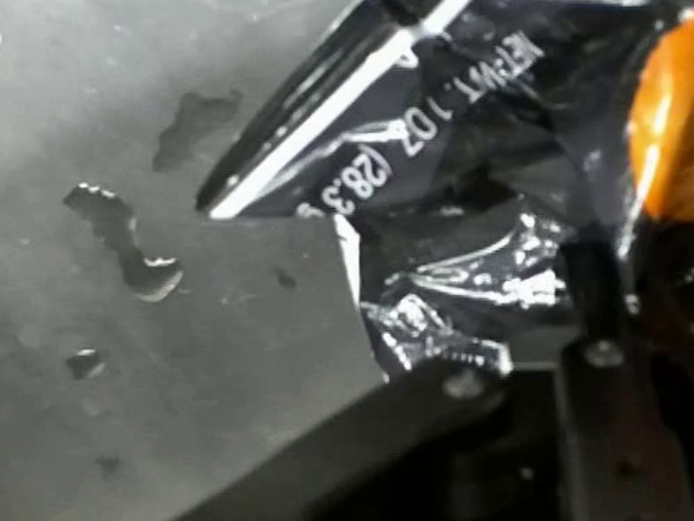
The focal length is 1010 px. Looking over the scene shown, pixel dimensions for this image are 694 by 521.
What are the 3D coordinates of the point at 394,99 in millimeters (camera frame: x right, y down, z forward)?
(7, -23, 140)

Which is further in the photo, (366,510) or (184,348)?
(184,348)

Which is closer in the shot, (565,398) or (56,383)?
(565,398)

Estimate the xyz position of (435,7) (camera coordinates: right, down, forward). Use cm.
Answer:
(1.2, -3.4, 13.3)

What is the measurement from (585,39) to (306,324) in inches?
5.01

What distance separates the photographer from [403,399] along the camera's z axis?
117 millimetres

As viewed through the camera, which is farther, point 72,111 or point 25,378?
point 25,378

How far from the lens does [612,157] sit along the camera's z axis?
0.134m

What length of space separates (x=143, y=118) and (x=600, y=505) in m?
0.161

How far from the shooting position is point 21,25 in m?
0.221

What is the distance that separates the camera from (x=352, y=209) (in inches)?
6.00

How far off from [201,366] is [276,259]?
38 millimetres

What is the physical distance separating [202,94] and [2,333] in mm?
85

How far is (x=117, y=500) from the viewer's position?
0.906 feet

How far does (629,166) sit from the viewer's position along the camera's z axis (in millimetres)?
133

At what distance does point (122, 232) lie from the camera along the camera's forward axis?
0.790 ft

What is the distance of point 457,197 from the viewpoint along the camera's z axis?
0.150m

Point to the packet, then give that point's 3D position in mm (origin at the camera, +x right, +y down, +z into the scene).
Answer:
[481, 115], at (19, -20, 140)
